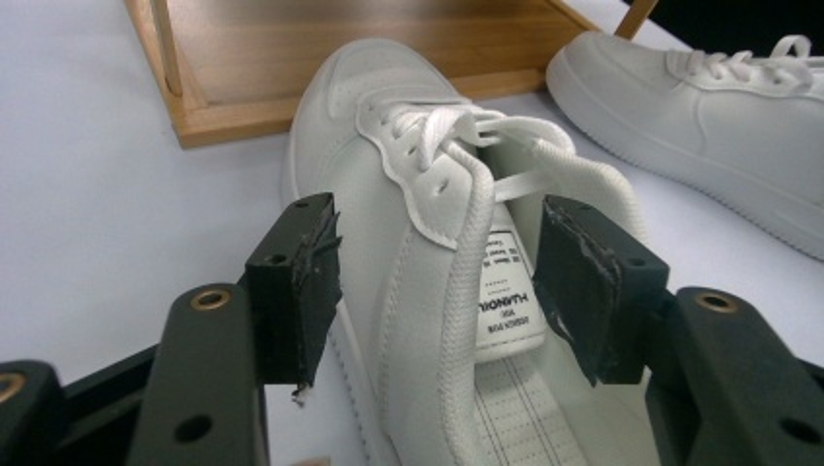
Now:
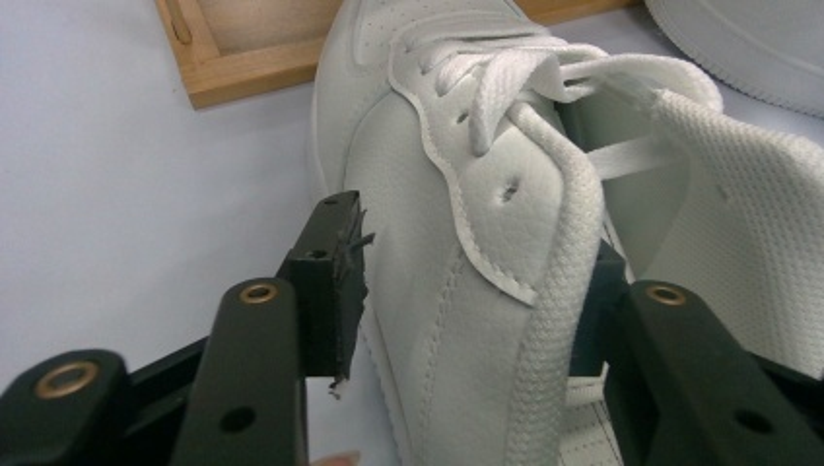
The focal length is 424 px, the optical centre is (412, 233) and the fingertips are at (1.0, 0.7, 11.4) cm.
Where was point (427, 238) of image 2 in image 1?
[388, 233]
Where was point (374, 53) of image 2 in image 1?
[343, 110]
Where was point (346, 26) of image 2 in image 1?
[321, 90]
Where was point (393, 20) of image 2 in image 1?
[358, 87]
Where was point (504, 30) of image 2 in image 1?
[440, 98]
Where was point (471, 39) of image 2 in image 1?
[417, 104]
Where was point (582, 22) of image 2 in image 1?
[503, 100]
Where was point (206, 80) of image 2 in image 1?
[194, 126]
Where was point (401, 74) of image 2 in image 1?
[366, 125]
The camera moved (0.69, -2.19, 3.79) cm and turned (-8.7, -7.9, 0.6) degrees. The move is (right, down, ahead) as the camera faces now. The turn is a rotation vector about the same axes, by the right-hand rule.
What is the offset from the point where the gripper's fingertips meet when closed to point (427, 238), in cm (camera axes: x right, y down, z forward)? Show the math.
Match in image 1: (388, 233)
Lens distortion: small
Without the rotation = (388, 233) rotated by (8.7, 7.9, -0.6) degrees = (446, 168)
Shift in y = 168 - 238 = -70 px
Pixels from centre = 168 - 233 = -65 px
Depth = (focal length * move down - pixels from centre * move ahead) / shift = (424 * (-2.19) - (-65) * 3.79) / (-70) = (-928.56 - (-246.35)) / (-70) = -682.21 / (-70) = 9.7 cm
Right of the camera = (x - centre x) * depth / focal length = (427 - 412) * 9.7 / 424 = 0.3 cm
Down from the camera = (y - centre y) * depth / focal length = (238 - 233) * 9.7 / 424 = 0.1 cm
From the fingertips = (right, down, depth) - fingertips = (0.3, 0.1, 9.7) - (1.0, 0.7, 11.4) = (-0.7, -0.6, -1.7) cm
Between the fingers? maybe
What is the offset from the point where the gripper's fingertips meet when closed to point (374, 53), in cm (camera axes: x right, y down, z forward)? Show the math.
Match in image 1: (343, 110)
Lens distortion: small
Without the rotation = (343, 110) rotated by (8.7, 7.9, -0.6) degrees = (398, 39)
Shift in x = 398 - 374 = 24 px
Pixels from centre = 398 - 412 = -14 px
Depth = (focal length * move right - pixels from centre * move ahead) / shift = (424 * 0.69 - (-14) * 3.79) / 24 = (292.56 - (-53.06)) / 24 = 345.62 / 24 = 14.4 cm
Right of the camera = (x - centre x) * depth / focal length = (374 - 412) * 14.4 / 424 = -1.3 cm
Down from the camera = (y - centre y) * depth / focal length = (53 - 233) * 14.4 / 424 = -6.1 cm
From the fingertips = (right, down, depth) - fingertips = (-1.3, -6.1, 14.4) - (1.0, 0.7, 11.4) = (-2.3, -6.8, 3.0) cm
Between the fingers? no
